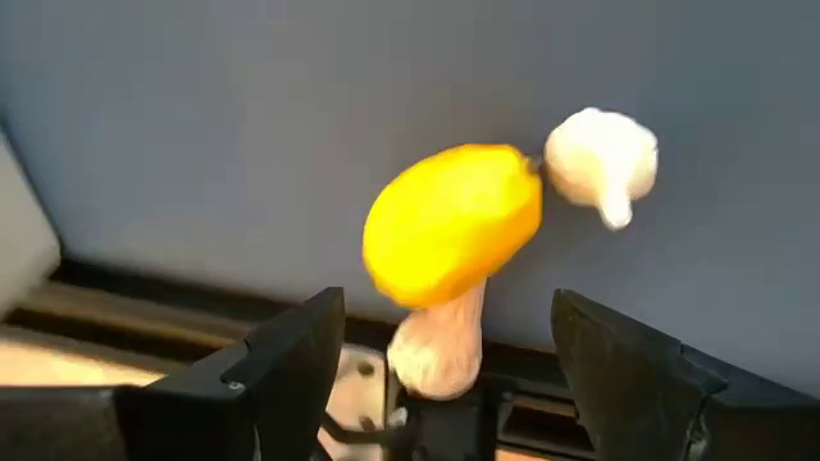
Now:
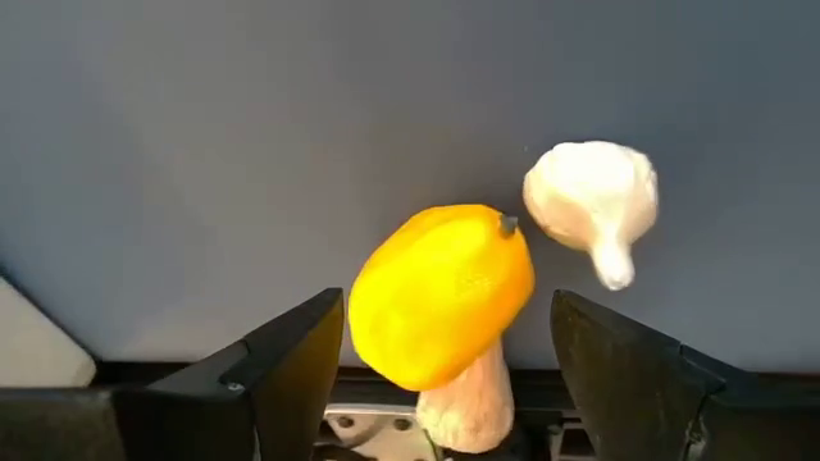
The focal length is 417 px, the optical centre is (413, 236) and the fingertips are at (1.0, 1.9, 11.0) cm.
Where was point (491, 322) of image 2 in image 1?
[499, 245]
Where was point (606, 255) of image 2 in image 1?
[612, 200]
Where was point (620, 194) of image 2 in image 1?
[631, 155]
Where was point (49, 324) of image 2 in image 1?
[29, 198]
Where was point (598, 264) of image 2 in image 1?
[604, 207]
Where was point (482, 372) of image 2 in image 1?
[464, 315]
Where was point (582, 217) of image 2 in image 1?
[595, 169]
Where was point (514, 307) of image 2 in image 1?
[521, 238]
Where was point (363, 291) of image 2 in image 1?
[385, 202]
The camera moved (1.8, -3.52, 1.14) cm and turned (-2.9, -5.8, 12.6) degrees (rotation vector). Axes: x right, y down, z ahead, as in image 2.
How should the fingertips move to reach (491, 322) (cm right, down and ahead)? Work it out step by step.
Match in image 1: (499, 245)
Lens distortion: small
Without the rotation = (499, 245) rotated by (2.9, 5.8, -12.6) degrees = (541, 200)
Shift in y = 200 - 322 = -122 px
Pixels from centre = 200 - 236 = -36 px
Depth = (focal length * move down - pixels from centre * move ahead) / shift = (417 * (-3.52) - (-36) * 1.14) / (-122) = (-1467.84 - (-41.04)) / (-122) = -1426.8 / (-122) = 11.7 cm
Right of the camera = (x - centre x) * depth / focal length = (491 - 413) * 11.7 / 417 = 2.2 cm
Down from the camera = (y - centre y) * depth / focal length = (322 - 236) * 11.7 / 417 = 2.4 cm
From the fingertips = (right, down, depth) - fingertips = (2.2, 2.4, 11.7) - (1.0, 1.9, 11.0) = (1.2, 0.5, 0.7) cm
Between the fingers? maybe
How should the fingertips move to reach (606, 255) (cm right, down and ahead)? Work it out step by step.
Match in image 1: (612, 200)
Lens distortion: small
Without the rotation = (612, 200) rotated by (2.9, 5.8, -12.6) degrees = (652, 126)
Shift in y = 126 - 255 = -129 px
Pixels from centre = 126 - 236 = -110 px
Depth = (focal length * move down - pixels from centre * move ahead) / shift = (417 * (-3.52) - (-110) * 1.14) / (-129) = (-1467.84 - (-125.4)) / (-129) = -1342.44 / (-129) = 10.4 cm
Right of the camera = (x - centre x) * depth / focal length = (606 - 413) * 10.4 / 417 = 4.8 cm
Down from the camera = (y - centre y) * depth / focal length = (255 - 236) * 10.4 / 417 = 0.5 cm
From the fingertips = (right, down, depth) - fingertips = (4.8, 0.5, 10.4) - (1.0, 1.9, 11.0) = (3.8, -1.4, -0.6) cm
Between the fingers? maybe
